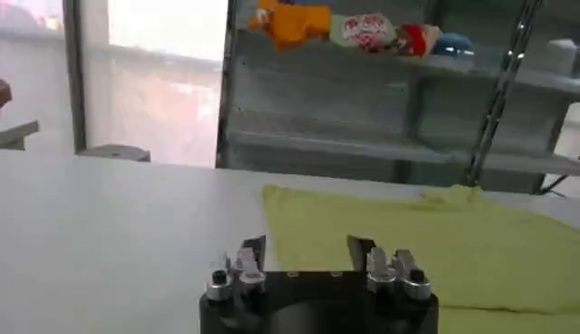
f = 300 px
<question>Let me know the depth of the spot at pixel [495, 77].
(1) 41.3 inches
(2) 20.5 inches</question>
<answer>1</answer>
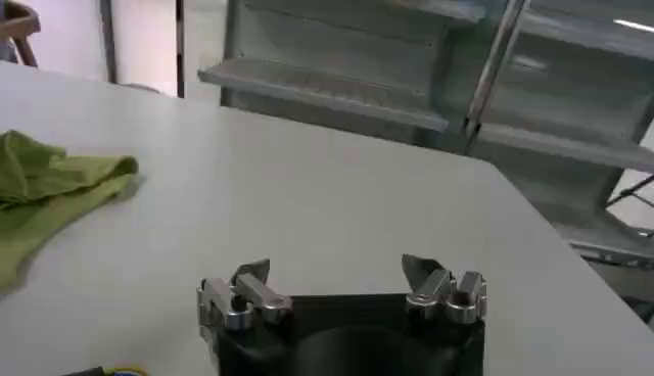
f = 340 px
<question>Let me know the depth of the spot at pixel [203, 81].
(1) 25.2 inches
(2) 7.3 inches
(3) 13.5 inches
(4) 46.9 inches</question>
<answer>4</answer>
